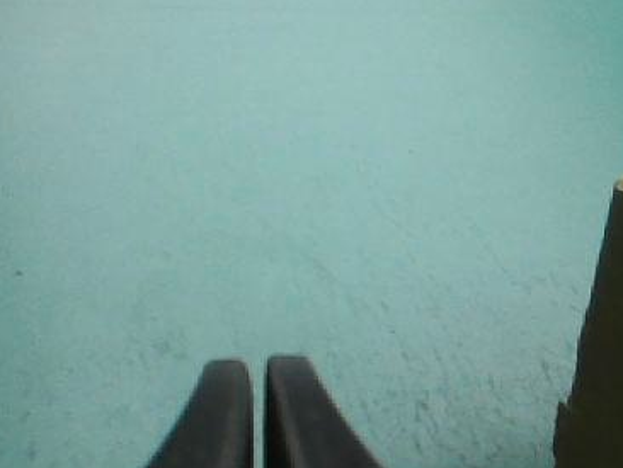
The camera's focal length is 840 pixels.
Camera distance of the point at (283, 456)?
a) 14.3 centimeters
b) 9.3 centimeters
b) 9.3 centimeters
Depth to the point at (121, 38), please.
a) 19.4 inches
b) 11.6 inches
a) 19.4 inches
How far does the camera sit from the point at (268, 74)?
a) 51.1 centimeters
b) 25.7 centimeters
a) 51.1 centimeters
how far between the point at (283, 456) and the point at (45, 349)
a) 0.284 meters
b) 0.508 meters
a) 0.284 meters
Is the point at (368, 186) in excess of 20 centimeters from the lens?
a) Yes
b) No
a) Yes
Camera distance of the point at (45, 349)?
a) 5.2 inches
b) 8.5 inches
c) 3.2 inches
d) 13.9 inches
d) 13.9 inches
